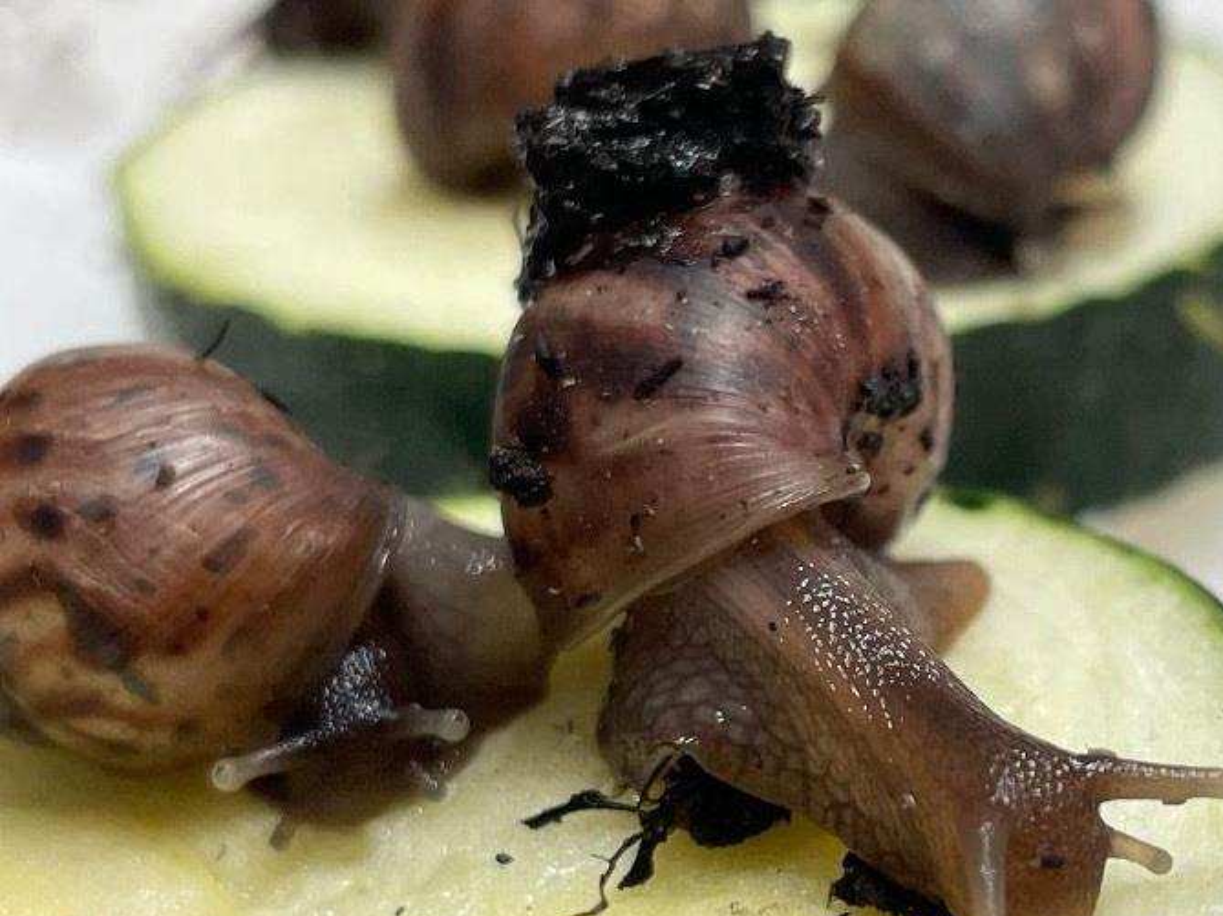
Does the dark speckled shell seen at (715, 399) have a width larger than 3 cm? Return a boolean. false
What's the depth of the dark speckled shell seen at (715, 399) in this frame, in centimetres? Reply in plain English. It's roughly 12.4 cm from the lens.
